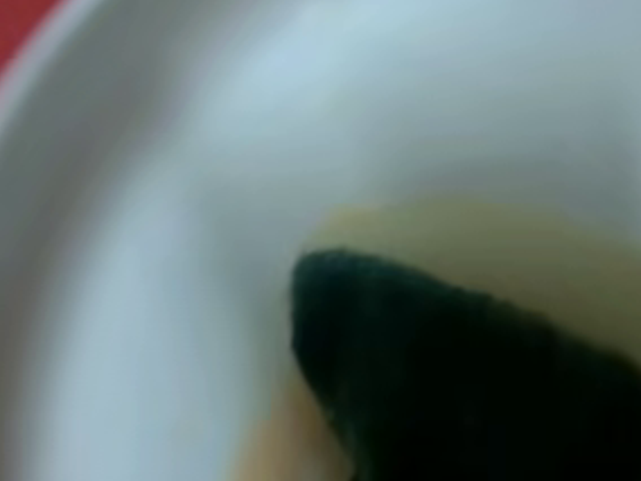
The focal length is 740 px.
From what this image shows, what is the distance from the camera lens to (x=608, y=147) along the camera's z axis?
107 mm

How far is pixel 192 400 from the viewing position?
0.101m

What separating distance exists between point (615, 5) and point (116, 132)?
72 mm

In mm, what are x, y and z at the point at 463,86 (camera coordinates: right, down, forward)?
(20, -22, 102)

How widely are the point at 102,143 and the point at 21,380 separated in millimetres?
32

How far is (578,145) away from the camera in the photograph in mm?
106

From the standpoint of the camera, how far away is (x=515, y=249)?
107 millimetres

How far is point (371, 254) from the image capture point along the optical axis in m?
0.103

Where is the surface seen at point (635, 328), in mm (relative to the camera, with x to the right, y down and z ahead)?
(51, 14, 114)

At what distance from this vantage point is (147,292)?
9.7 cm

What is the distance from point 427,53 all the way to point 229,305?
0.144 ft

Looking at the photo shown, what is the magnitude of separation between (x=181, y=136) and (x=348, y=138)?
22mm

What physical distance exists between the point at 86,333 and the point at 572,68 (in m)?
0.076

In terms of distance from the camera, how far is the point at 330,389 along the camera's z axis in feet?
0.339

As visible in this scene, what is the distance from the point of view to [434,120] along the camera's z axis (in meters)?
0.102

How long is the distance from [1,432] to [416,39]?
0.074 meters

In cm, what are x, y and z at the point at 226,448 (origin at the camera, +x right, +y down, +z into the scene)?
(-1.2, 2.8, 10.2)

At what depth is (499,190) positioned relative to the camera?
0.106m
